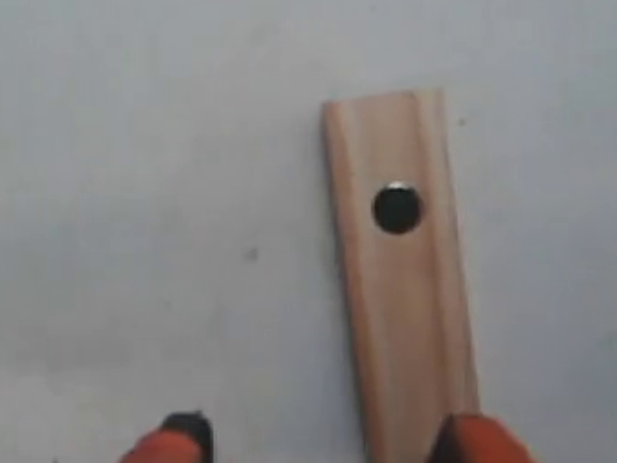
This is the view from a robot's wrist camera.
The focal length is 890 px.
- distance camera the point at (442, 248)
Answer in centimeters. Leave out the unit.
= 13.0
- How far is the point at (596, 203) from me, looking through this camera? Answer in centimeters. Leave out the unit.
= 13.6
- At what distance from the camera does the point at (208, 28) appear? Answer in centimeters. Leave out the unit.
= 13.6
